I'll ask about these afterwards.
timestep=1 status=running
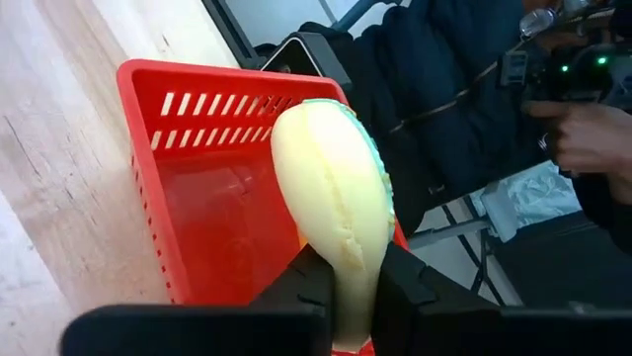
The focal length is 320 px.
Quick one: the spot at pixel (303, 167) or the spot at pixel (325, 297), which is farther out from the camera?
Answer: the spot at pixel (303, 167)
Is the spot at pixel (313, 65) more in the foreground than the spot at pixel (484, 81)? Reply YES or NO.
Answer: YES
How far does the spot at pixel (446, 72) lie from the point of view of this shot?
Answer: 60.4 cm
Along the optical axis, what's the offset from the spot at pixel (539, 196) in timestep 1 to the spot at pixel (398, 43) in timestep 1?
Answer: -143.9 cm
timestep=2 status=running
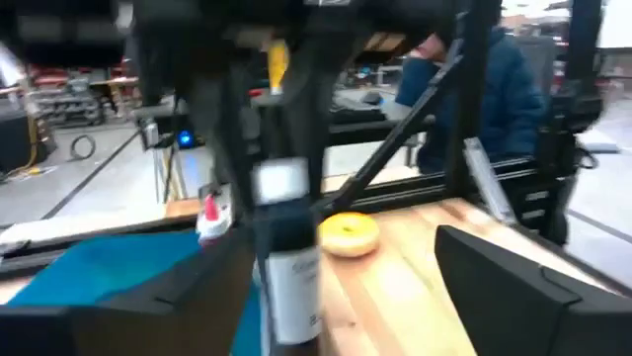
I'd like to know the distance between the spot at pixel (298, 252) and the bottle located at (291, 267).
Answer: 0.7 cm
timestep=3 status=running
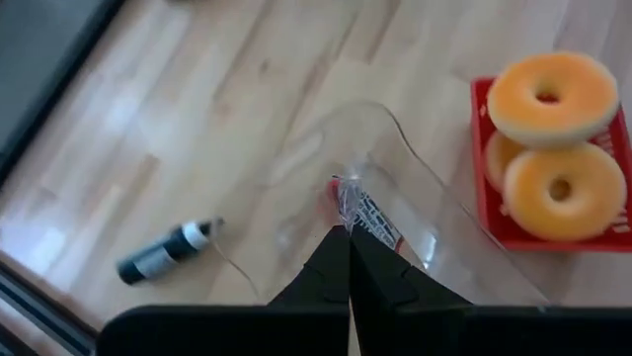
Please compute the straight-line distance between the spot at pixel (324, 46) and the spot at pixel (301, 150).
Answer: 14.5 cm
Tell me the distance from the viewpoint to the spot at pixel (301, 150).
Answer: 37.3 cm
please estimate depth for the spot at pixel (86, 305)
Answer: 36.4 cm
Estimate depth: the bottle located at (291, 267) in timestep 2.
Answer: 12.8 cm
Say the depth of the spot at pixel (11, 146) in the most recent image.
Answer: 44.0 cm
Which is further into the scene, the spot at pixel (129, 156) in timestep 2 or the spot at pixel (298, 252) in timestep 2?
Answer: the spot at pixel (129, 156) in timestep 2
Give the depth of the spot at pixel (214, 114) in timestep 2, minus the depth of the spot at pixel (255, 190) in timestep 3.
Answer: -24.5 cm
